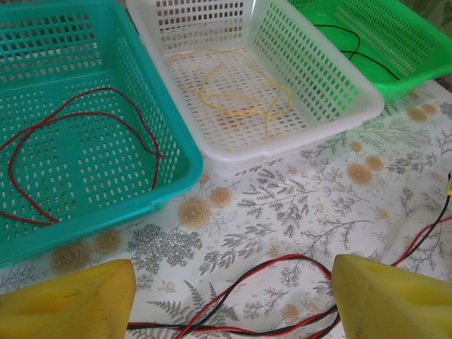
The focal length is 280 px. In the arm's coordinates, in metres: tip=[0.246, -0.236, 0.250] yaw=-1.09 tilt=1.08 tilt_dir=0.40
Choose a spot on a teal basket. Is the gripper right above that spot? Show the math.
Teal basket: at (106, 212)
Where the gripper would land: (199, 333)
Gap right in the image ≈ -0.087 m
Gap up in the image ≈ 0.078 m
Image right, in the arm's axes = (cos(yaw), sin(yaw)) = (cos(-1.09), sin(-1.09)) = (0.462, -0.887)
Image up, in the arm's axes = (-sin(yaw), cos(yaw)) = (0.887, 0.462)
Move = gap right · image right + gap up · image up = -0.087 · (0.462, -0.887) + 0.078 · (0.887, 0.462) = (0.029, 0.113) m
New position = tip + move = (0.246, -0.236) + (0.029, 0.113) = (0.275, -0.123) m
Distance to move = √(0.029² + 0.113²) = 0.117 m
Lined up (within 0.02 m)? 0.117 ≥ 0.02, so no
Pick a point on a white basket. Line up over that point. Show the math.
White basket: at (311, 70)
Where the gripper would land: (199, 333)
Gap right in the image ≈ 0.157 m
Gap up in the image ≈ 0.362 m
Image right, in the arm's axes = (cos(yaw), sin(yaw)) = (cos(-1.09), sin(-1.09)) = (0.462, -0.887)
Image up, in the arm's axes = (-sin(yaw), cos(yaw)) = (0.887, 0.462)
Move = gap right · image right + gap up · image up = 0.157 · (0.462, -0.887) + 0.362 · (0.887, 0.462) = (0.394, 0.028) m
New position = tip + move = (0.246, -0.236) + (0.394, 0.028) = (0.640, -0.208) m
Distance to move = √(0.394² + 0.028²) = 0.395 m
Lined up to begin with (within 0.02 m)? 0.395 ≥ 0.02, so no
